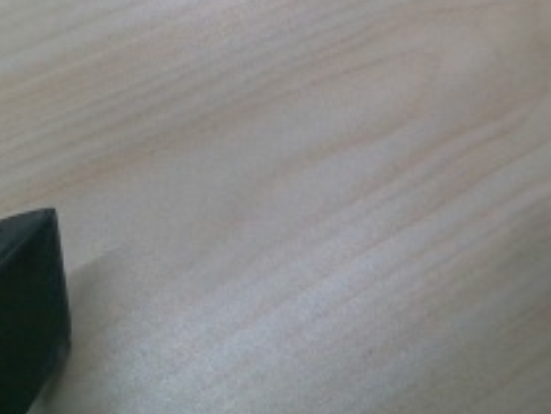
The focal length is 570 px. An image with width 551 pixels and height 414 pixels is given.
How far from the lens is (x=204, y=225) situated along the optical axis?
0.437 ft

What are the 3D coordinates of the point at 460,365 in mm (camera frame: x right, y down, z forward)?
(39, 33, 121)

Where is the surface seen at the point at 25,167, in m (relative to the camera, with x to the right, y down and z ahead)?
(-0.061, -0.010, 0.138)

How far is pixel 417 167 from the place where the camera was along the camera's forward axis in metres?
0.141

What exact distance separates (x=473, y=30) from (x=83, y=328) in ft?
0.423

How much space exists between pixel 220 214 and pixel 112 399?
46 millimetres

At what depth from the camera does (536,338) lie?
0.406ft

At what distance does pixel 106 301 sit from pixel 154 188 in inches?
1.14

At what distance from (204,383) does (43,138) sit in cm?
7.3

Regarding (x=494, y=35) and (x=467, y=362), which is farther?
(x=494, y=35)

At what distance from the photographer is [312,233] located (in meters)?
0.133

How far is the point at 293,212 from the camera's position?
135 mm

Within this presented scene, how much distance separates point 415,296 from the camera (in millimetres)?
127

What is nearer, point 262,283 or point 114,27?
point 262,283

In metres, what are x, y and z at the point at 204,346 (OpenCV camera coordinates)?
(-0.015, 0.030, 0.121)

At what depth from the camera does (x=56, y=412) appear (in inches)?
4.54

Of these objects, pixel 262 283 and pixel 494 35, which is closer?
pixel 262 283

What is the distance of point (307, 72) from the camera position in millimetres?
153

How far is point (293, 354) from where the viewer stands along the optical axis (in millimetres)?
121

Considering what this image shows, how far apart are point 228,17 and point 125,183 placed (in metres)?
0.058

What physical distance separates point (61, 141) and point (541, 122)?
0.122m
